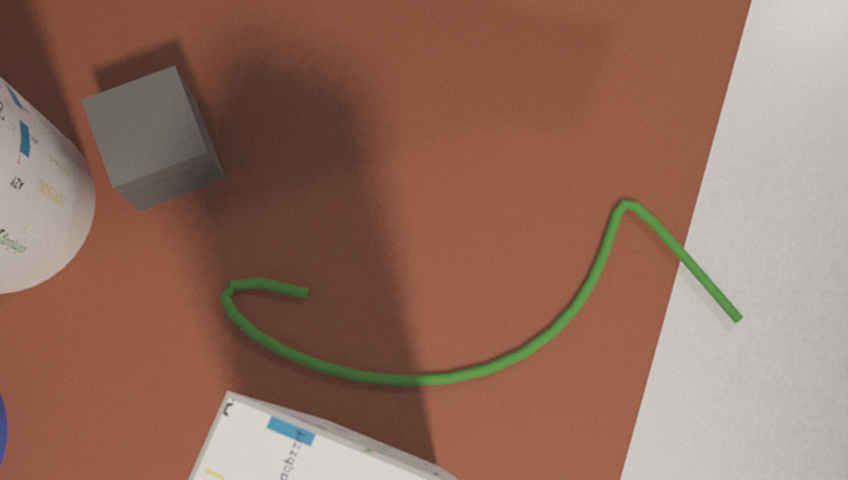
the cube at (153, 139) width (cm)	3.3
